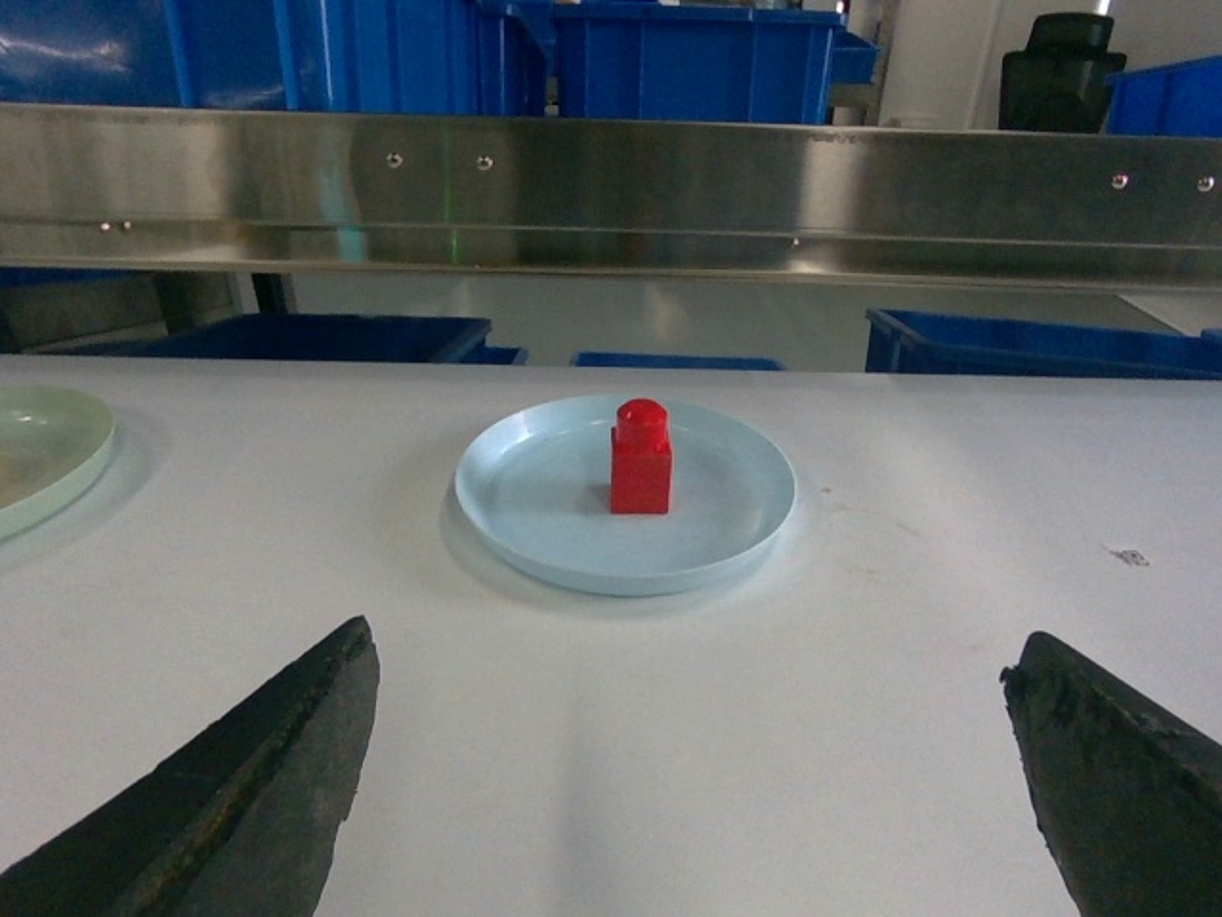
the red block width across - 30 millimetres
